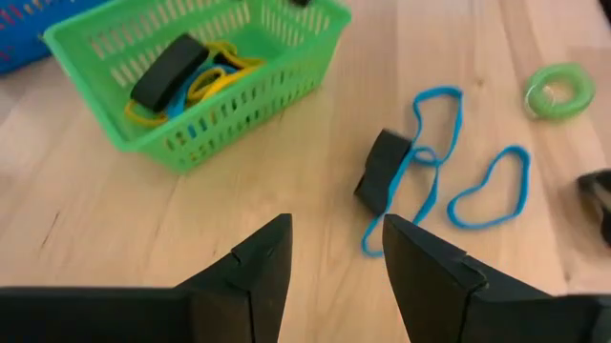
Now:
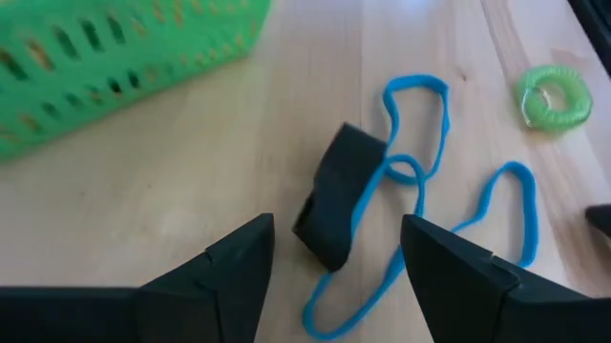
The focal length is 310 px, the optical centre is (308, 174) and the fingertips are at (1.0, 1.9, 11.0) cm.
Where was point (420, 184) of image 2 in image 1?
[437, 167]
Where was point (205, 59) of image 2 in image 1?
[293, 95]
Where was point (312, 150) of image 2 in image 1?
[363, 147]
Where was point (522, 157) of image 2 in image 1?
[525, 140]
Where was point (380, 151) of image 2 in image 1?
[407, 146]
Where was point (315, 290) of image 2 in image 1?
[367, 229]
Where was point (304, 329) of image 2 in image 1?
[362, 251]
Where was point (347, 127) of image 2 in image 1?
[384, 132]
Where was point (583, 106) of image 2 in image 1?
[584, 95]
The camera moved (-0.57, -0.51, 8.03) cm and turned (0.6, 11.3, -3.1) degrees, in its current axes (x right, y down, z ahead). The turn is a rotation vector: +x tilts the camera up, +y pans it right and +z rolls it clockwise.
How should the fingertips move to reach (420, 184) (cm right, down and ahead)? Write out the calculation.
Match in image 1: (437, 167)
Lens distortion: small
With the camera's turn undone = (437, 167) rotated by (-0.6, -11.3, 3.1) degrees = (370, 176)
Shift in x = 370 - 420 = -50 px
Pixels from centre = 370 - 308 = 62 px
Depth = (focal length × move right - pixels from centre × move ahead) / shift = (310 × (-0.57) - 62 × 8.03) / (-50) = (-176.7 - 497.86) / (-50) = -674.56 / (-50) = 13.5 cm
Right of the camera = (x - centre x) × depth / focal length = (420 - 308) × 13.5 / 310 = 4.9 cm
Down from the camera = (y - centre y) × depth / focal length = (184 - 174) × 13.5 / 310 = 0.4 cm
Offset = (right, down, depth) - fingertips = (4.9, 0.4, 13.5) - (1.0, 1.9, 11.0) = (3.9, -1.5, 2.5) cm
Between the fingers? no
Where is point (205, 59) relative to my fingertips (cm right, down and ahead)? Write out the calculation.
Match in image 1: (293, 95)
Lens distortion: small
With the camera's turn undone = (293, 95) rotated by (-0.6, -11.3, 3.1) degrees = (235, 94)
Shift in y = 94 - 59 = 35 px
Pixels from centre = 94 - 174 = -80 px
Depth = (focal length × move down - pixels from centre × move ahead) / shift = (310 × (-0.51) - (-80) × 8.03) / 35 = (-158.1 - (-642.4)) / 35 = 484.3 / 35 = 13.8 cm
Right of the camera = (x - centre x) × depth / focal length = (205 - 308) × 13.8 / 310 = -4.6 cm
Down from the camera = (y - centre y) × depth / focal length = (59 - 174) × 13.8 / 310 = -5.1 cm
Offset = (right, down, depth) - fingertips = (-4.6, -5.1, 13.8) - (1.0, 1.9, 11.0) = (-5.6, -7.0, 2.8) cm
Between the fingers? no
